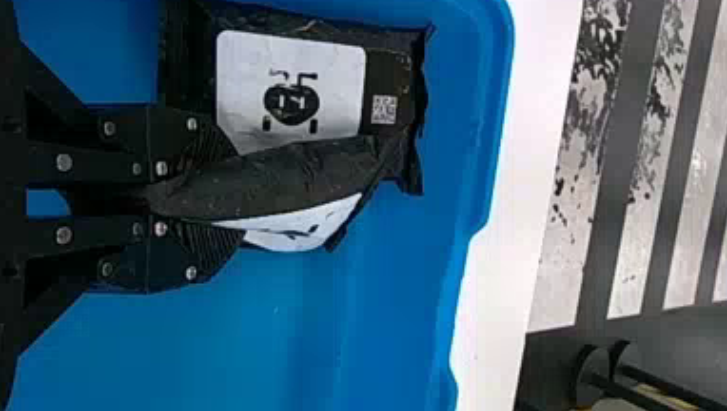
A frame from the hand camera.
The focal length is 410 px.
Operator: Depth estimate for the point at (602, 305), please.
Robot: Its depth is about 209.1 centimeters.
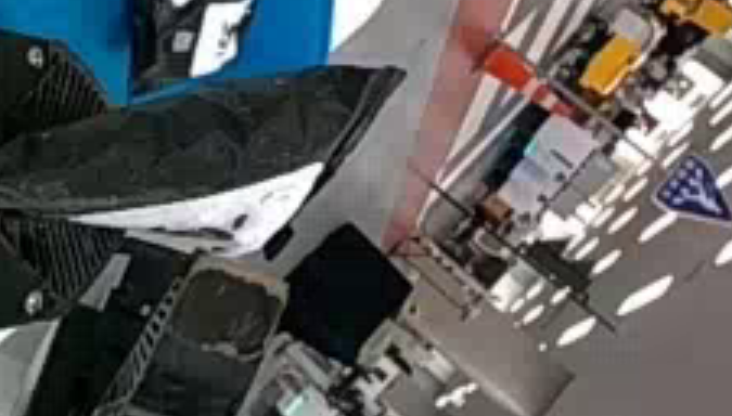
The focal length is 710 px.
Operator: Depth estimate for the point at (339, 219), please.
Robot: Its depth is about 512.5 centimeters.
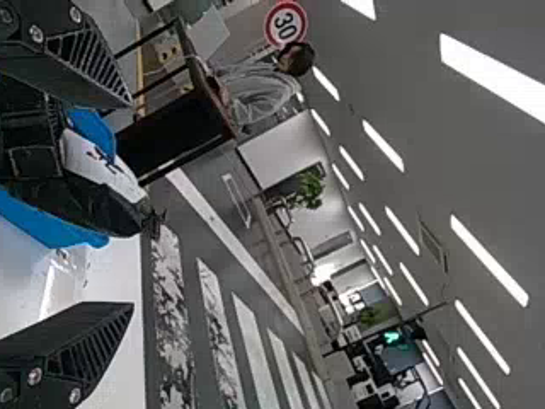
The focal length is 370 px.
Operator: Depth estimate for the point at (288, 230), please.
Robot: Its depth is about 906.3 centimeters.
